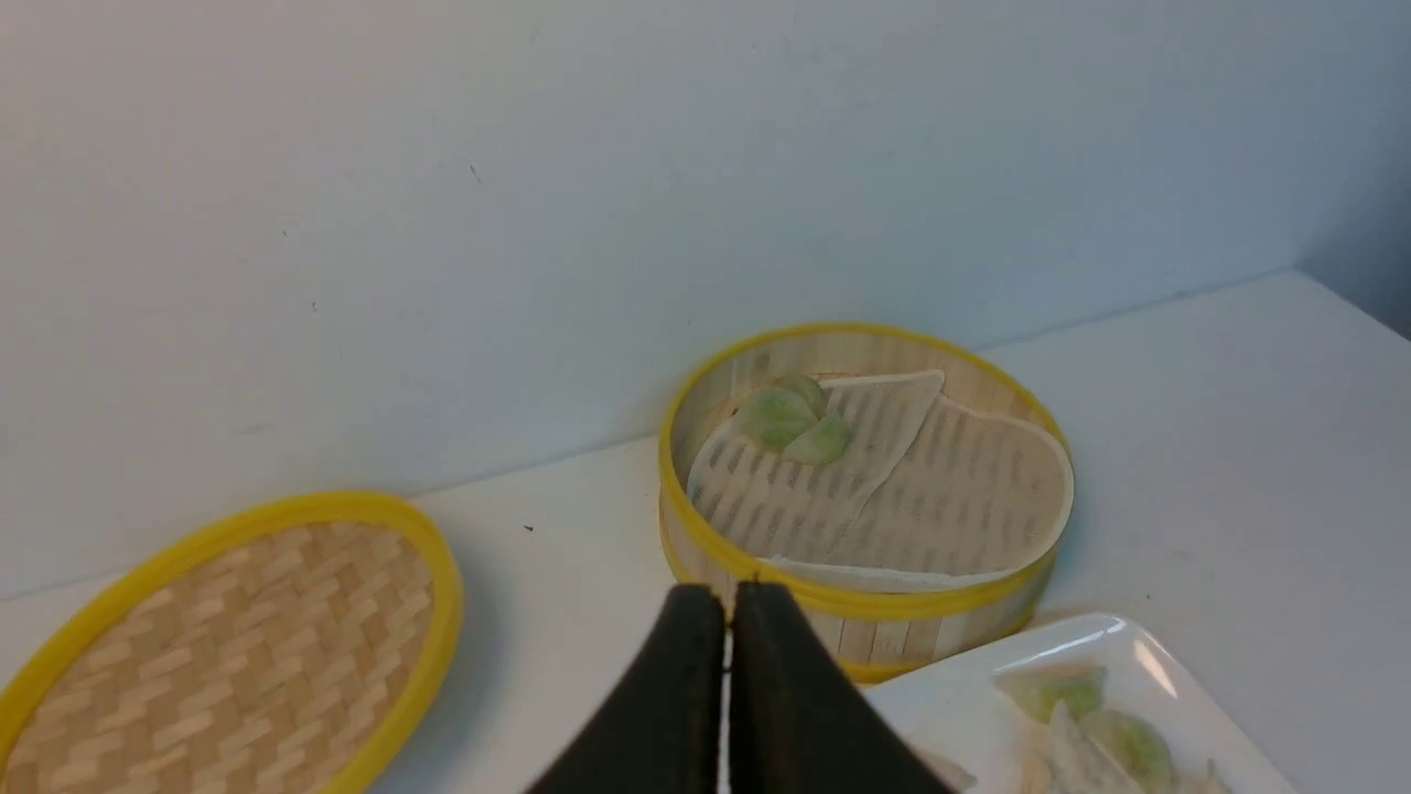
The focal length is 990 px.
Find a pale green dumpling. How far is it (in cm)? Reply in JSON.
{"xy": [1061, 685], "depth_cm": 57.2}
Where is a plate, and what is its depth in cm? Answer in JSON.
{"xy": [943, 707], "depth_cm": 56.7}
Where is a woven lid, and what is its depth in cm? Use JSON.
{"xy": [227, 696], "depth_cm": 55.0}
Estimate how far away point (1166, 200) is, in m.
0.814
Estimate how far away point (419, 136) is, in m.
0.539
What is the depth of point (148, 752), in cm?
52.5
